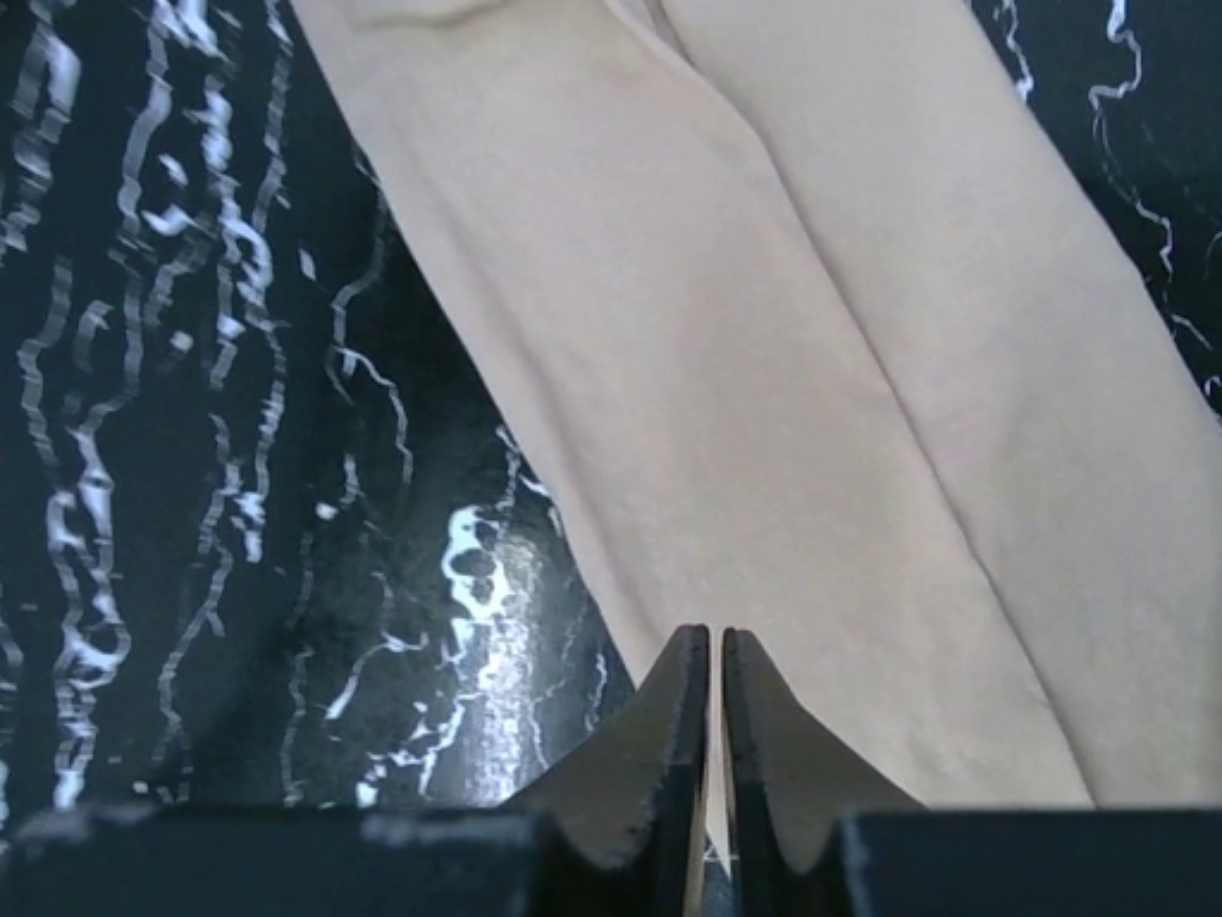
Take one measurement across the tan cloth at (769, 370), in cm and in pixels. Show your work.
Physical size ≈ 21.2 cm
Edges: (553, 484), (1083, 206)
Apparent size = √((1083 − 553)² + (484 − 206)²) = 598 px
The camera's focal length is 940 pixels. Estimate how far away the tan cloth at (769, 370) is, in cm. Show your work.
Depth = focal length × physical size ÷ apparent size = 940 × 21.2 ÷ 598 = 33.3 cm
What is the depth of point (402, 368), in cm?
35.3
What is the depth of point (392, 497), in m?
0.352
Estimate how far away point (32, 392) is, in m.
0.370
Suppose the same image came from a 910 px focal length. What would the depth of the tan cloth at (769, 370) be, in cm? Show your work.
Depth = focal length × physical size ÷ apparent size = 910 × 21.2 ÷ 598 = 32.3 cm
